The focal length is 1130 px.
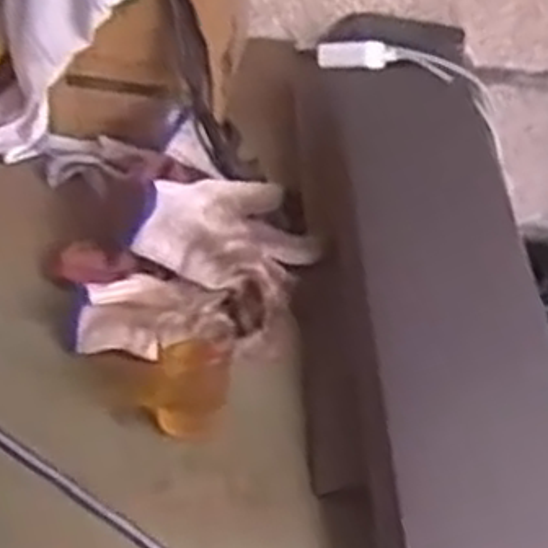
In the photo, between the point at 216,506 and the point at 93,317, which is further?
the point at 93,317

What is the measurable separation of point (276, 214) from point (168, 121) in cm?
13.9

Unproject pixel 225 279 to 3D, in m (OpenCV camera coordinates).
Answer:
(-0.042, 0.005, 0.979)

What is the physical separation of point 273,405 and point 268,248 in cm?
17.2

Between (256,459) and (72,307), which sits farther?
(72,307)

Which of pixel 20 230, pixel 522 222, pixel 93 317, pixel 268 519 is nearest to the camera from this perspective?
pixel 268 519

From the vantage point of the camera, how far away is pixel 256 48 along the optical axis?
4.450 ft

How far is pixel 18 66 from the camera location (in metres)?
1.153

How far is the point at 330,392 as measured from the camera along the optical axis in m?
0.899

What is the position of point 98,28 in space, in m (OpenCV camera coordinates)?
(-0.168, -0.235, 1.088)

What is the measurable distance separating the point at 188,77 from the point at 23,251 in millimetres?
232

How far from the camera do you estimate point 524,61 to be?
142.9 cm

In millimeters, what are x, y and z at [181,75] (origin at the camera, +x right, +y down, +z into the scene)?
(-90, -193, 1105)

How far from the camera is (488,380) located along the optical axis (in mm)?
1085

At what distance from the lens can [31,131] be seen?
1173mm

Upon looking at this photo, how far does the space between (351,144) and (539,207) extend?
0.384m

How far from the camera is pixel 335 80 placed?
1.288 meters

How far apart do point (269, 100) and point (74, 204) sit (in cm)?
31.1

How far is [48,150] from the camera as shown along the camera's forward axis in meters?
1.164

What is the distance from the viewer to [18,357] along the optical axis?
0.925 metres

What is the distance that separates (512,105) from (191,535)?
2.818ft

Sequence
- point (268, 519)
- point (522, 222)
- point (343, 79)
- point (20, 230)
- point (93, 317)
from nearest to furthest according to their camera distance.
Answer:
1. point (268, 519)
2. point (93, 317)
3. point (20, 230)
4. point (343, 79)
5. point (522, 222)

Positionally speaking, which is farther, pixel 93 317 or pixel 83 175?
pixel 83 175
